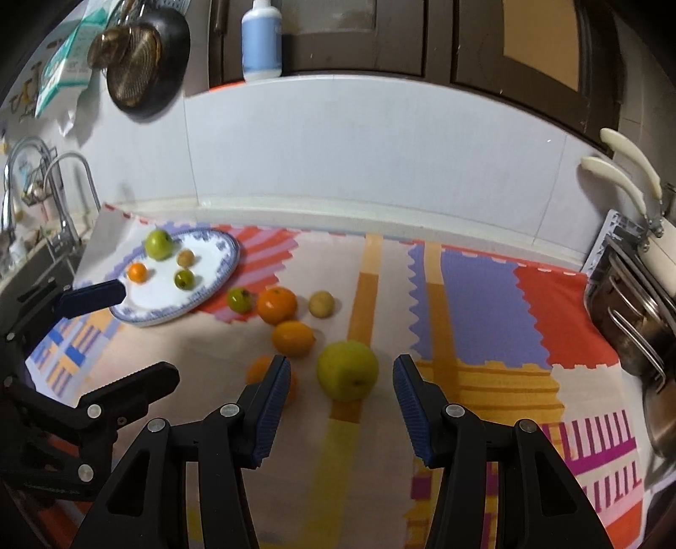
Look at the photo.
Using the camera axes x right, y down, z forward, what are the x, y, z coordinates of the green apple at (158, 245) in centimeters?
-28.0, -6.9, 32.3
